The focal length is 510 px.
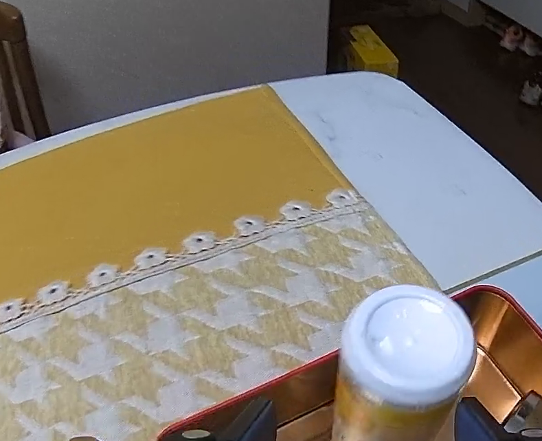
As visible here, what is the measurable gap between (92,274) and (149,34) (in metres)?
0.897

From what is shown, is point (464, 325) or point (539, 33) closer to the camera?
point (464, 325)

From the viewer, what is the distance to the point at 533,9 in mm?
1943

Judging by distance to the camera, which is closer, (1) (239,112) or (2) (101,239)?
(2) (101,239)

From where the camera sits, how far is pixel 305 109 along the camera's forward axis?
46.3cm

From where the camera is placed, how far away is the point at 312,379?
219 mm

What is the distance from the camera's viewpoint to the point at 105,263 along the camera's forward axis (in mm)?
341

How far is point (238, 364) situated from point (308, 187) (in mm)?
153

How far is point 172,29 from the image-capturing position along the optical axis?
3.633 feet

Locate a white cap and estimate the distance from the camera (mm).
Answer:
(402, 377), 144 mm

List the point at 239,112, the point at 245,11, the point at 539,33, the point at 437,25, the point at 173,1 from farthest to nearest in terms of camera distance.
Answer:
the point at 437,25
the point at 539,33
the point at 245,11
the point at 173,1
the point at 239,112

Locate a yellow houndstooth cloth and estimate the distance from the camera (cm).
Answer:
[27, 349], 29.5 cm

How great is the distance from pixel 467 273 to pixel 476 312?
0.088 metres

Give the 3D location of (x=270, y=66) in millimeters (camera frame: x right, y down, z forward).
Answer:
(-12, -392, 1277)

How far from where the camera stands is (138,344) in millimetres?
295

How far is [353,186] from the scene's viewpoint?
1.255 feet

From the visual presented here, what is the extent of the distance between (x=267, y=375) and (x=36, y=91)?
0.794m

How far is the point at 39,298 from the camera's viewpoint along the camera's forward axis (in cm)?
32.3

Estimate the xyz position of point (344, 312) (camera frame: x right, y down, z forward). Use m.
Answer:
(0.044, 0.055, 0.304)
